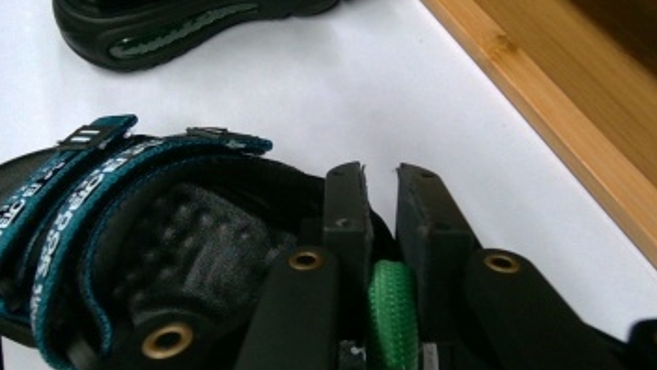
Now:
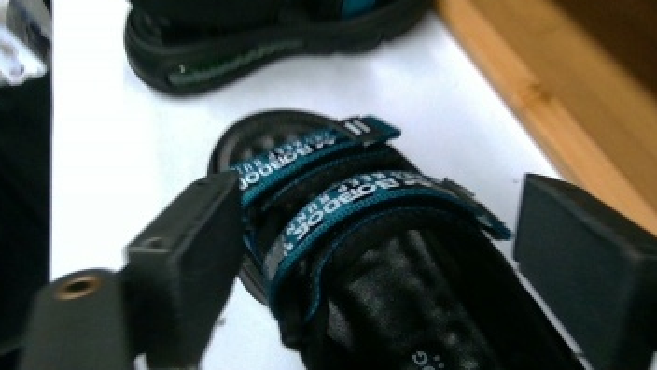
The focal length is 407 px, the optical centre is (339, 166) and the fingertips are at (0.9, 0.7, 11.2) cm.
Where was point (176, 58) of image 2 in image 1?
[115, 28]
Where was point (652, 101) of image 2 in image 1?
[613, 46]
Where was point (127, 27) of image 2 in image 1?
out of view
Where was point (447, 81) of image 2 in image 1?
[411, 37]
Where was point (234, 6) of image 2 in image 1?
out of view
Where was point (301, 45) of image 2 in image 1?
[254, 8]
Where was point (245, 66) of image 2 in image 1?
[195, 34]
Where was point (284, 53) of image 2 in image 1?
[237, 18]
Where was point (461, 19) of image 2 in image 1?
out of view
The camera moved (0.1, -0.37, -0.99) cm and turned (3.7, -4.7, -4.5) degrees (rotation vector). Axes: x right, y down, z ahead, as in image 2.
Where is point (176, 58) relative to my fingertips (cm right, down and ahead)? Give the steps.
In image 1: (115, 28)
Lens distortion: small, but the point shifts too little to triangulate reliably
Depth by eye ≈ 21.9 cm
Right of the camera = (x − centre x) × depth / focal length = (176 − 339) × 21.9 / 407 = -8.8 cm
Down from the camera = (y − centre y) × depth / focal length = (58 − 166) × 21.9 / 407 = -5.8 cm
Offset = (right, down, depth) − fingertips = (-8.8, -5.8, 21.9) − (0.9, 0.7, 11.2) = (-9.7, -6.5, 10.7) cm
Would the fingertips close on that exact spot? no
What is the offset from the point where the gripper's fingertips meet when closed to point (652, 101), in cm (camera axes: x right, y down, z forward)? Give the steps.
In image 1: (613, 46)
Lens distortion: small
With the camera's turn undone = (613, 46) rotated by (-3.7, 4.7, 4.5) degrees = (668, 92)
Shift in x = 668 − 652 = 16 px
Pixels from centre = 668 − 339 = 329 px
Depth = (focal length × move right − pixels from centre × move ahead) / shift = (407 × 0.1 − 329 × (-0.99)) / 16 = (40.7 − (-325.71)) / 16 = 366.41 / 16 = 22.9 cm
Right of the camera ≈ 17.8 cm
Down from the camera ≈ -3.7 cm
Offset = (right, down, depth) − fingertips = (17.8, -3.7, 22.9) − (0.9, 0.7, 11.2) = (16.9, -4.4, 11.7) cm
Would the fingertips close on that exact spot? no
